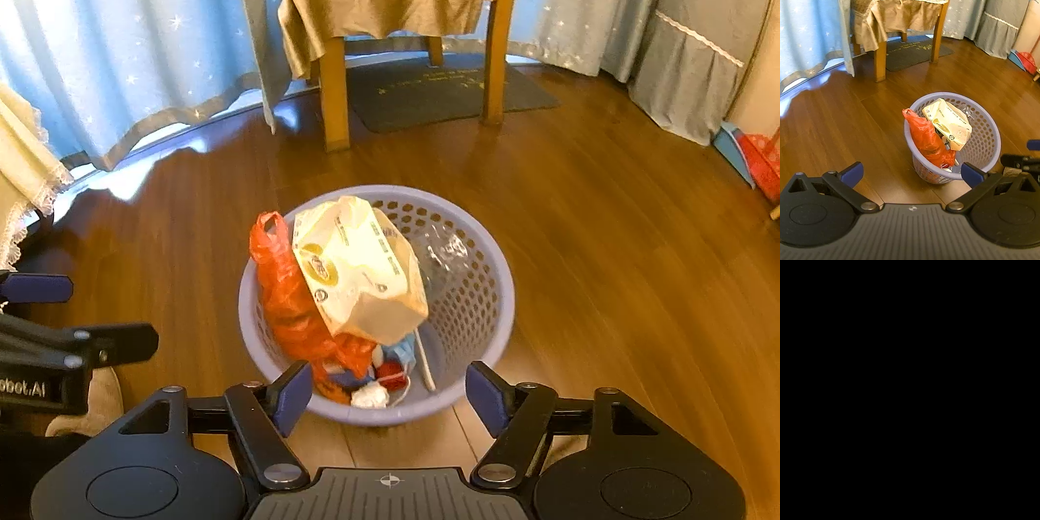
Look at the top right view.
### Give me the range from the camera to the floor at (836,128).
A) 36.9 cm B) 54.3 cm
B)

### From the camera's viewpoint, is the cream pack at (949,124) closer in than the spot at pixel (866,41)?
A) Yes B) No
A)

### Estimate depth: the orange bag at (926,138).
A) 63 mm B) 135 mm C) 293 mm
C)

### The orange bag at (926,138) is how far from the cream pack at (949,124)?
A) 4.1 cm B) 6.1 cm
B)

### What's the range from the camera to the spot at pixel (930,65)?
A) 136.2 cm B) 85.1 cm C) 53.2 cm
B)

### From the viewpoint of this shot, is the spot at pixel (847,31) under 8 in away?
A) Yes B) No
B)

